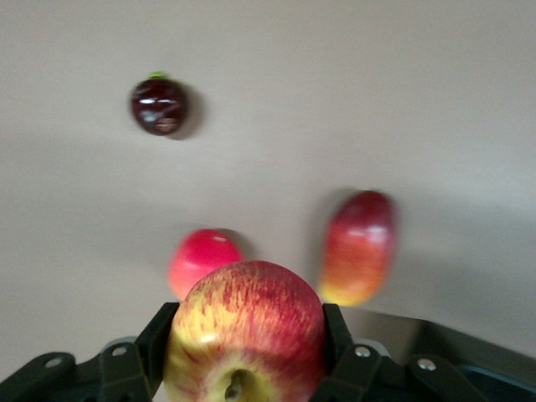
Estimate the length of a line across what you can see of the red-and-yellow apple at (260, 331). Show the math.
True size ≈ 6.3 cm
Opposite edges: (170, 331), (325, 331)
Size in pixels = 325 - 170 = 155 px
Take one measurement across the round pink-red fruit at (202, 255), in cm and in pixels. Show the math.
True size ≈ 7.2 cm
Opposite edges: (168, 278), (229, 238)
Size in pixels = √((229 - 168)² + (278 - 238)²) = 73 px
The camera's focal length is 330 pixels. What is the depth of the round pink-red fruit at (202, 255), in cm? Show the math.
Depth = focal length · true size / size in pixels = 330 · 7.2 / 73 = 32.5 cm
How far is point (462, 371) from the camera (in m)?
0.265
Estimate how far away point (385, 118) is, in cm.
34.2
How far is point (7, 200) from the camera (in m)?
0.409
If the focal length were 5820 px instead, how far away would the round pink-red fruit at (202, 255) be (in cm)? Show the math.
Depth = focal length · true size / size in pixels = 5820 · 7.2 / 73 = 574.0 cm
